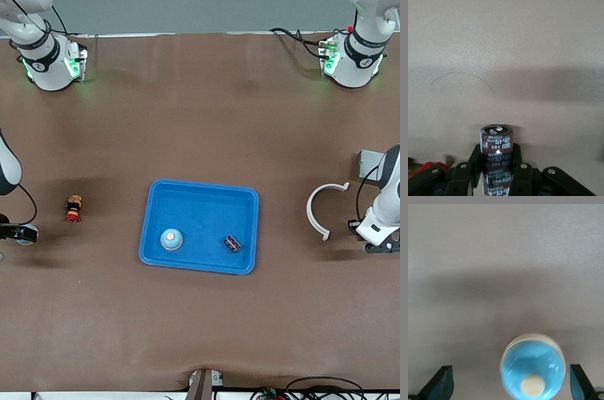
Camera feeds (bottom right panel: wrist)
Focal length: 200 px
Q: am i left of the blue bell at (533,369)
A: yes
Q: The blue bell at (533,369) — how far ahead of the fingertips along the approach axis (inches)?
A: 0.2 in more.
